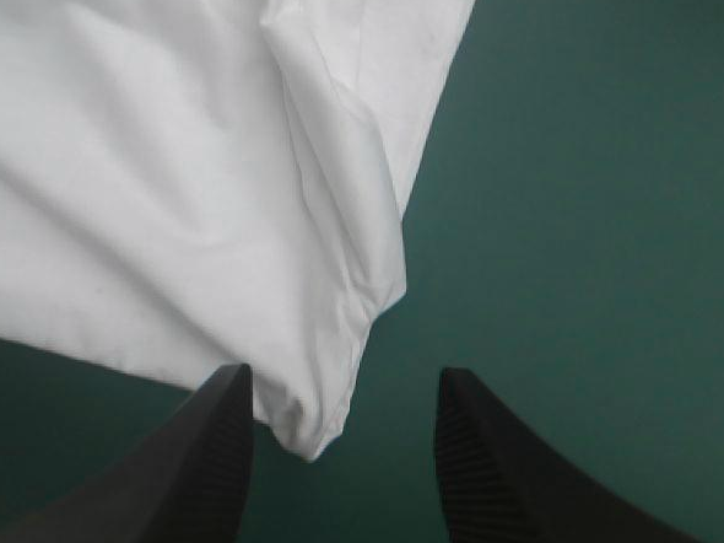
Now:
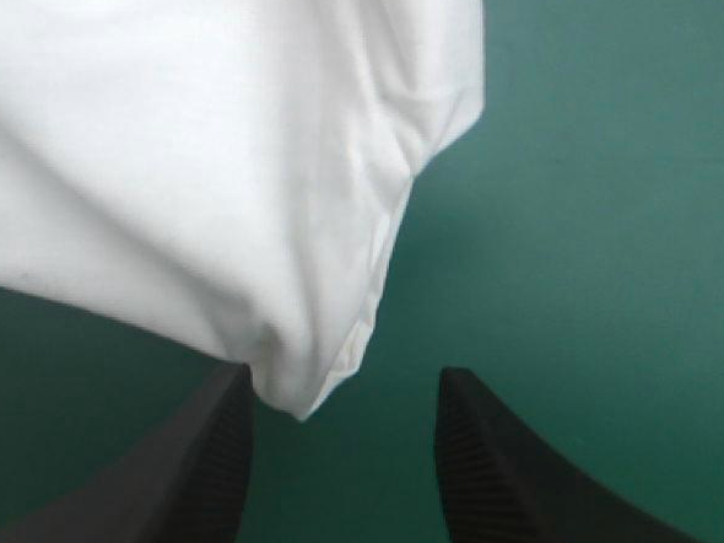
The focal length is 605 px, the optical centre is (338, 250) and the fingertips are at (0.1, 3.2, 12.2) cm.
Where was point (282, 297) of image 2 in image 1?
[302, 385]
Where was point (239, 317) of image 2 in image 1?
[276, 397]
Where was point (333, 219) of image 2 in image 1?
[329, 343]
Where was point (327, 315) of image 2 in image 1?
[326, 394]
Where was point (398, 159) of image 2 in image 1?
[362, 314]
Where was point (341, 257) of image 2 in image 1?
[331, 365]
